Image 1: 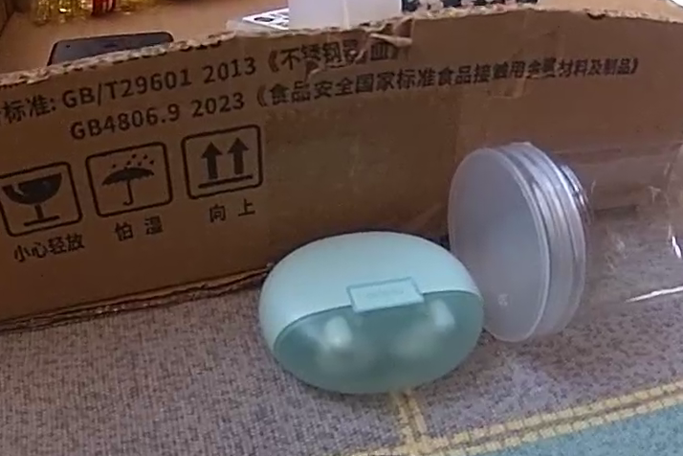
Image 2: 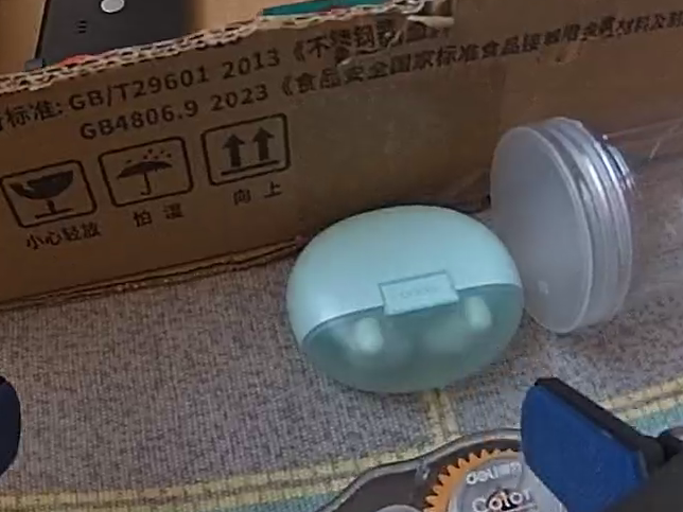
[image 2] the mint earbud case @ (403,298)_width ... 58 mm
